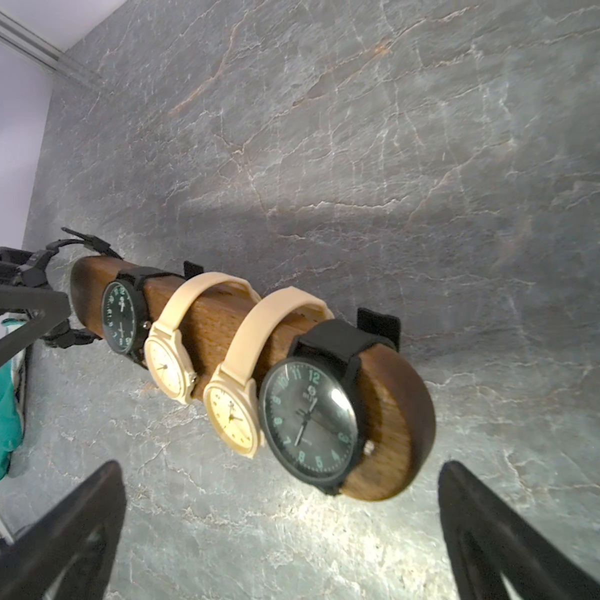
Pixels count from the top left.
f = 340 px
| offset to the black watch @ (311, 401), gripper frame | right by 10 mm, up by 9 mm, forward by 21 mm |
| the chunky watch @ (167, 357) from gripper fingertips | 84 mm |
